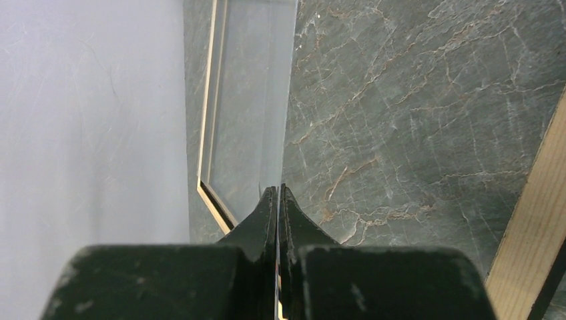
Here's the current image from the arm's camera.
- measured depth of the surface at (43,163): 58.1 centimeters.
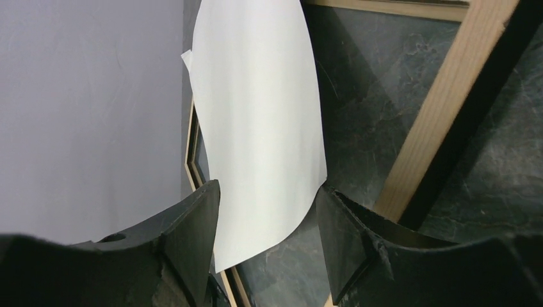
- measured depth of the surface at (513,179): 10.4 centimeters.
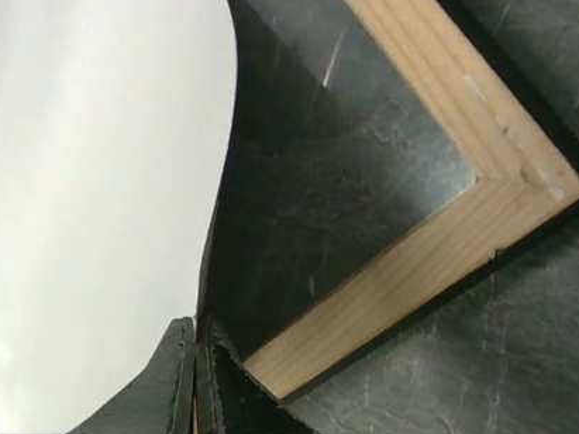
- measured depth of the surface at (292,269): 19.1 centimeters.
